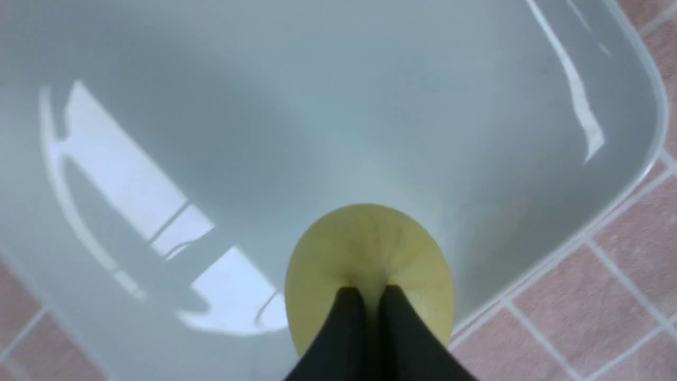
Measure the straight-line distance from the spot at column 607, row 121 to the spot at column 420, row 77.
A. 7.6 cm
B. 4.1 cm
A.
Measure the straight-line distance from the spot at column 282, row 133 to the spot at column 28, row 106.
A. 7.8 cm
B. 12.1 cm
B.
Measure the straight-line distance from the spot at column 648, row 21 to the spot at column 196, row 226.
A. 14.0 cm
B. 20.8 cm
B.
